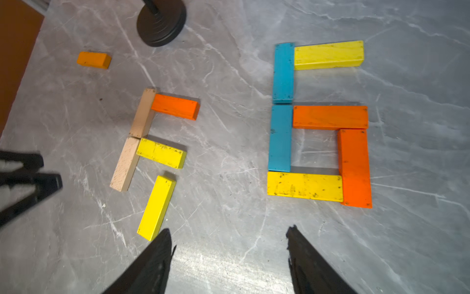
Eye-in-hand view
fingertip aim correction toward the microphone stand seen at (161, 22):
Left 14.5 cm / up 14.4 cm.
fingertip-to-top yellow bar seen at (328, 54) distance:
26.7 cm.
the microphone stand seen at (161, 22) forward distance from tips along the gripper's axis:
34.2 cm.
